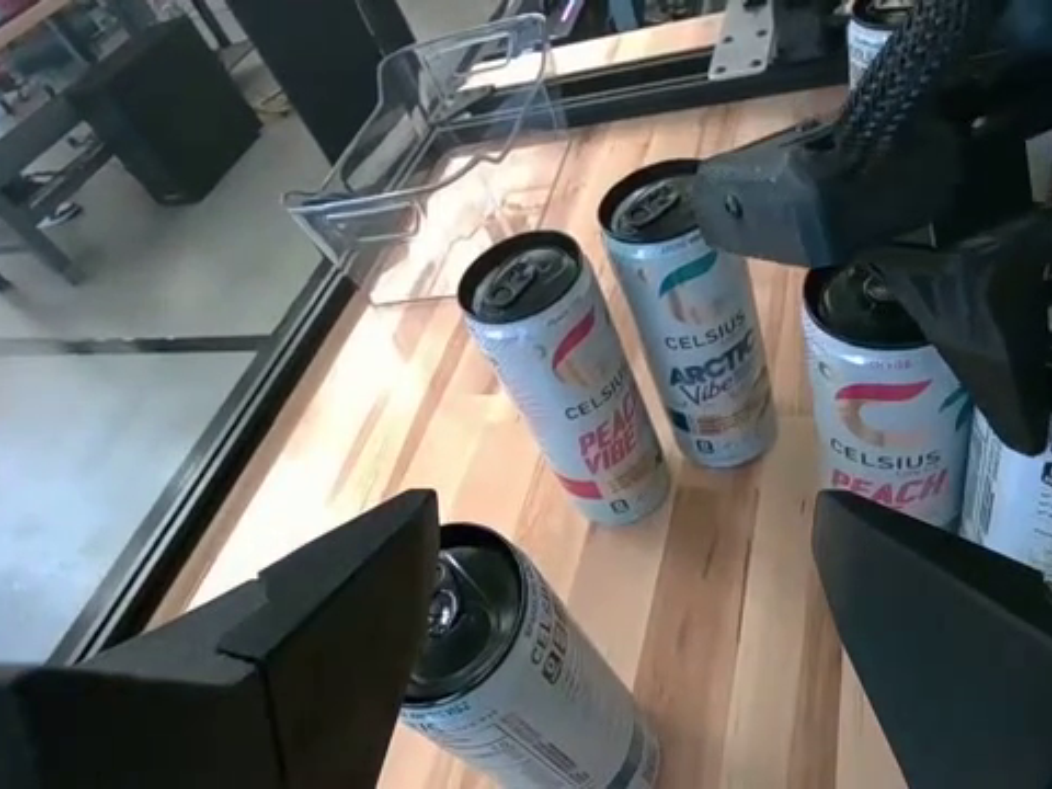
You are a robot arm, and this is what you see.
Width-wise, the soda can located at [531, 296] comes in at 5.1 centimeters.
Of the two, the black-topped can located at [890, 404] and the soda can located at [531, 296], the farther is the soda can.
